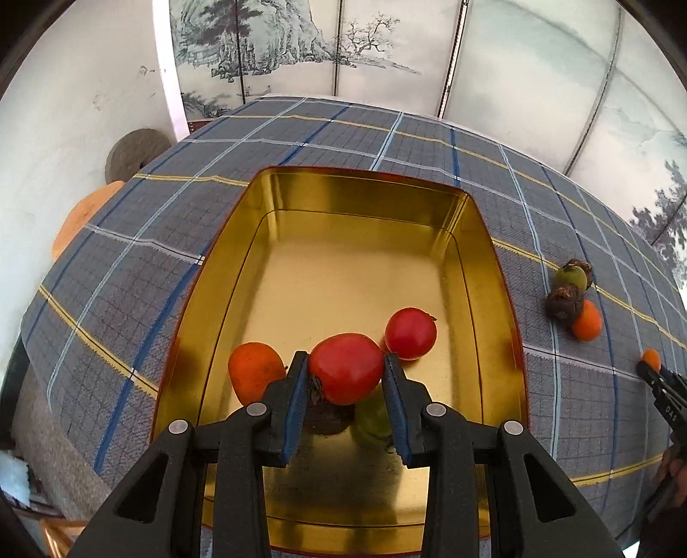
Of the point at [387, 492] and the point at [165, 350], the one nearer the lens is the point at [387, 492].
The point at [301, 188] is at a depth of 20.6 cm.
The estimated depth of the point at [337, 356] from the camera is 10.7 cm.
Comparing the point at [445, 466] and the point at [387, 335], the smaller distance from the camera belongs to the point at [445, 466].
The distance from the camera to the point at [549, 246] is 24.0 cm.
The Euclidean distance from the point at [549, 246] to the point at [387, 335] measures 24.9 cm.
